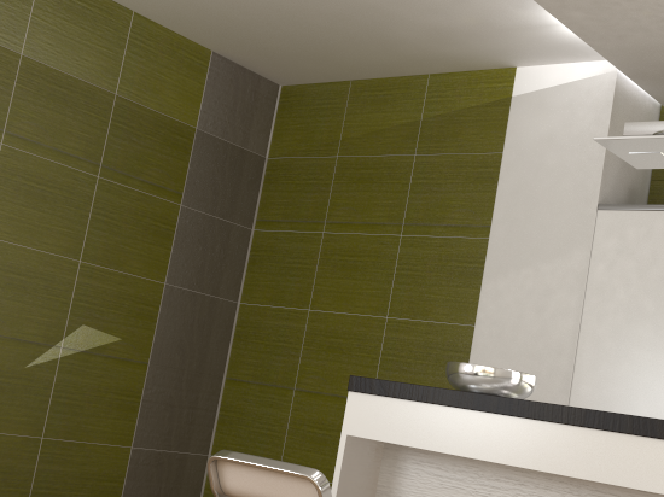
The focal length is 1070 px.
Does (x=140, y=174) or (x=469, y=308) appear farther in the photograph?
(x=140, y=174)

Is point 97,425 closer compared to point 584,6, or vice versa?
point 584,6

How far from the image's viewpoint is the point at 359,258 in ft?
17.8

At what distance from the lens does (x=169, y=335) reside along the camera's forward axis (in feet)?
18.3

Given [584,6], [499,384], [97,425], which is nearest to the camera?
[499,384]

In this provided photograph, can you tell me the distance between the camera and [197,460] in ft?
18.8

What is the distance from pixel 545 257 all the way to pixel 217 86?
2.07 meters

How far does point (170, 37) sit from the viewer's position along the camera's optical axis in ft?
18.1

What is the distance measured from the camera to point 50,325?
16.6 feet

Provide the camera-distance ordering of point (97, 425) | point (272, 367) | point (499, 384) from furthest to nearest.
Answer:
point (272, 367), point (97, 425), point (499, 384)

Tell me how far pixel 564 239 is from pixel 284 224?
5.69 feet

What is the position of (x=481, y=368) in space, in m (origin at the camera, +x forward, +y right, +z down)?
(3.44, 0.48, 0.39)

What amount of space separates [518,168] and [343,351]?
128cm

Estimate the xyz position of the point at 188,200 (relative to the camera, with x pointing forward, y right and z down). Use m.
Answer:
(5.64, -0.74, -0.25)

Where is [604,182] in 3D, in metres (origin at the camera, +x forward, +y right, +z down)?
(4.65, 1.20, -0.29)

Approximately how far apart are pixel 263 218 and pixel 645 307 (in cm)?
235

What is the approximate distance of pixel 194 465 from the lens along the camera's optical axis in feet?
18.8

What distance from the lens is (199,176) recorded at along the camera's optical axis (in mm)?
5692

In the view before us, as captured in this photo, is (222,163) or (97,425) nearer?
(97,425)

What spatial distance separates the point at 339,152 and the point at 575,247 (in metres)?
1.56

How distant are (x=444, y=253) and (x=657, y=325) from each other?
1.15m

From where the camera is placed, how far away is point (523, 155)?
4.93 m

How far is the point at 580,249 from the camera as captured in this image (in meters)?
4.62
